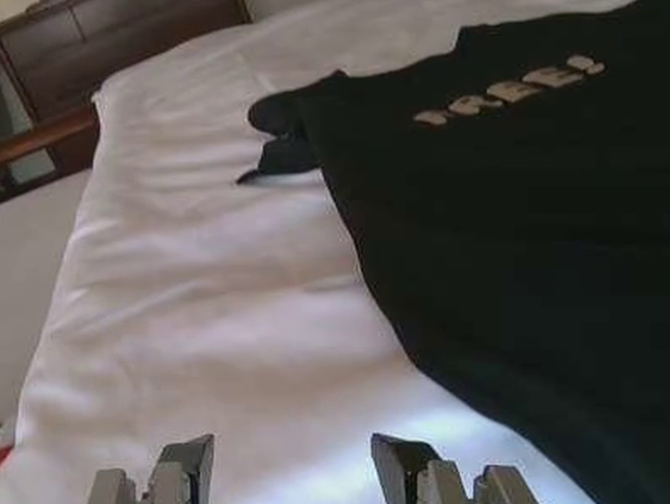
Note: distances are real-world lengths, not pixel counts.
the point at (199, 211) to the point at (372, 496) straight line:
39.2 cm
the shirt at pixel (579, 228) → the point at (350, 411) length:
18.2 cm
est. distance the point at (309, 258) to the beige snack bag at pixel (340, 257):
no beige snack bag in view
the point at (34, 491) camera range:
33.2 cm
